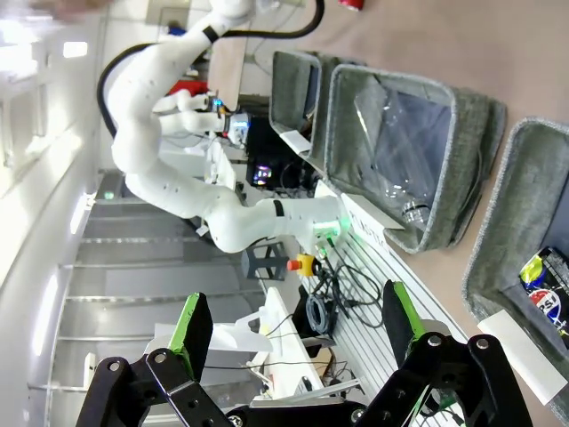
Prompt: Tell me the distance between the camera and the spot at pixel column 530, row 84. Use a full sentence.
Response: The depth of the spot at pixel column 530, row 84 is 293 mm.

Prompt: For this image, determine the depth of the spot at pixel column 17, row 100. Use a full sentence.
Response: The camera is separated from the spot at pixel column 17, row 100 by 2161 mm.

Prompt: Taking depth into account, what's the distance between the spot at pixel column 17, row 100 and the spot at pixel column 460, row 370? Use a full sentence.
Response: The direct distance between the spot at pixel column 17, row 100 and the spot at pixel column 460, row 370 works out to 3524 mm.

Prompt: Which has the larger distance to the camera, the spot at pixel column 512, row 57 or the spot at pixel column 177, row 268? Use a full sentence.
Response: Of the spot at pixel column 512, row 57 and the spot at pixel column 177, row 268, the one sitting further away is the spot at pixel column 177, row 268.

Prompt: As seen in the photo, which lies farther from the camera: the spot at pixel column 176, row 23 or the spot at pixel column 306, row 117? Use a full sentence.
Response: In terms of distance to the camera, between the spot at pixel column 176, row 23 and the spot at pixel column 306, row 117 the larger belongs to the spot at pixel column 176, row 23.

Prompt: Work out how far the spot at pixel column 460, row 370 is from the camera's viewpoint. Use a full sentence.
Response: From the lens, the spot at pixel column 460, row 370 is about 87 mm away.

